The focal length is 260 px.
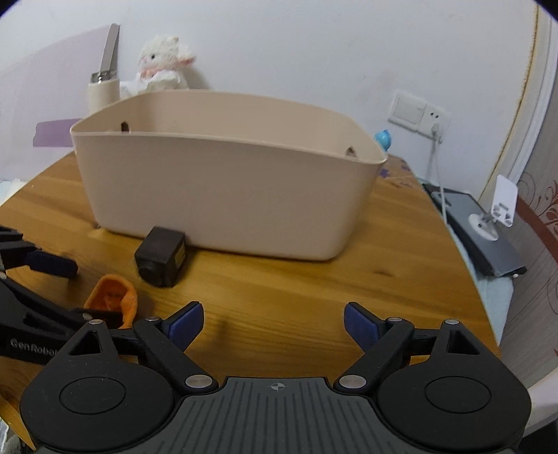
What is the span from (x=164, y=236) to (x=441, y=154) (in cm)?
72.7

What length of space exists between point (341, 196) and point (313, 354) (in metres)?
0.125

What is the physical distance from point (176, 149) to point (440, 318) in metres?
0.293

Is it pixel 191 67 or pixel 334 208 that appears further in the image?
pixel 191 67

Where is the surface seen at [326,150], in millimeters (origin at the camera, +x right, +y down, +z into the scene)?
(70, -135, 350)

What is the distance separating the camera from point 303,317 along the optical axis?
213 millimetres

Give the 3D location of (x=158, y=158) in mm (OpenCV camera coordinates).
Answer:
(-88, -64, 171)

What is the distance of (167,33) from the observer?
18.68 inches

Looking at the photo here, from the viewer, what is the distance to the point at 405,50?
44.3cm

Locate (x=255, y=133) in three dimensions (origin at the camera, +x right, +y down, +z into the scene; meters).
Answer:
(-0.031, -0.160, 0.350)

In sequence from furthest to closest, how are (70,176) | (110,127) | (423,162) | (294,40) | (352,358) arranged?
(423,162) > (294,40) > (70,176) > (110,127) > (352,358)

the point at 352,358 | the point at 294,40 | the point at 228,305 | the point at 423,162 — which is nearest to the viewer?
the point at 352,358

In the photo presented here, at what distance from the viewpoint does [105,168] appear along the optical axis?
17.8 cm

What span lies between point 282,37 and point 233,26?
0.127m

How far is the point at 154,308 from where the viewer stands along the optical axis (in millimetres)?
192

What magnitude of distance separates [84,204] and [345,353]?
0.350 m

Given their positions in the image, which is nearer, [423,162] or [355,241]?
[355,241]

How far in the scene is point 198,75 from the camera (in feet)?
1.833

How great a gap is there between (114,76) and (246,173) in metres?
0.405

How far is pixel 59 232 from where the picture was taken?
22.9cm

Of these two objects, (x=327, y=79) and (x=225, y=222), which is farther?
(x=327, y=79)

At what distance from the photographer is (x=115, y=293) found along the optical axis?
0.569 feet

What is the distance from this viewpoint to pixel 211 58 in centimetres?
52.7
